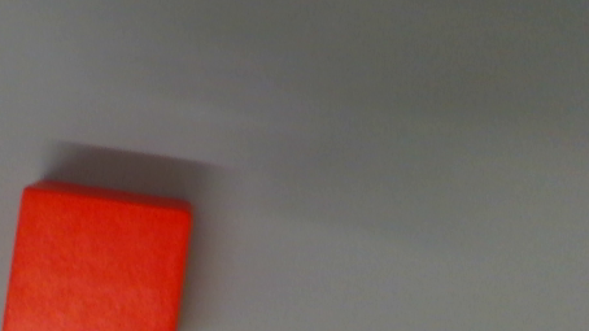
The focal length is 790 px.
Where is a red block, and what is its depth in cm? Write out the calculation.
Pixel: (97, 265)
Endpoints: (12, 265), (181, 289)
Size in the image = √((181 - 12)² + (289 - 265)²) = 171 px
True size ≈ 4.3 cm
Depth = focal length · true size / size in the image = 790 · 4.3 / 171 = 19.9 cm
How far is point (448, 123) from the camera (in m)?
0.22
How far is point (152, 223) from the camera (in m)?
0.20
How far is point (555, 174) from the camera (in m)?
0.22
